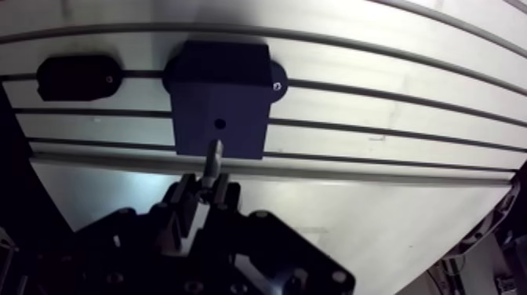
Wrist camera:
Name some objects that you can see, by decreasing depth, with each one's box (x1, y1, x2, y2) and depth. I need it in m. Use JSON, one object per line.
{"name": "black plastic part", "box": [37, 55, 124, 101], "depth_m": 0.249}
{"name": "black plastic part", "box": [162, 41, 288, 159], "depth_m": 0.209}

